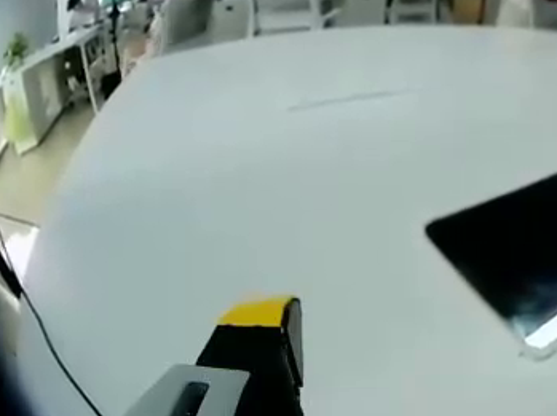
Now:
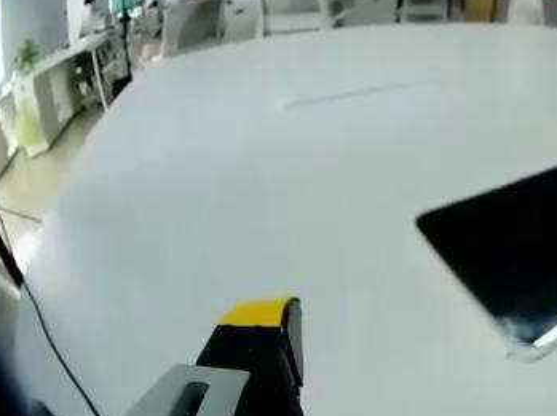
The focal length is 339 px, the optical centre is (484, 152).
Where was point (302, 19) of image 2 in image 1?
[293, 18]
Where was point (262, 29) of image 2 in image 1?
[253, 27]
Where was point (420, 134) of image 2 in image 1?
[421, 140]
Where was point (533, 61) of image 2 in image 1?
[526, 65]
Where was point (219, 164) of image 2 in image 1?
[220, 169]
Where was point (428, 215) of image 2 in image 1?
[437, 223]
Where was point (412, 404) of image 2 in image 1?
[433, 404]
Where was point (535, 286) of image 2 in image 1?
[540, 289]
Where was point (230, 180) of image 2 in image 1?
[233, 186]
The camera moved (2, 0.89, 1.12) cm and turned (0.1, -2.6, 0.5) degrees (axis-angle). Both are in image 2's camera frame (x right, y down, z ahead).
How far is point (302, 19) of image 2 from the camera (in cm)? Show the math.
In image 1: (293, 18)
Lens distortion: too large to triangulate
Estimated depth ≈ 160.1 cm
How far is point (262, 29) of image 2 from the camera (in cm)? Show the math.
In image 1: (253, 27)
Lens distortion: too large to triangulate
Estimated depth ≈ 156.6 cm
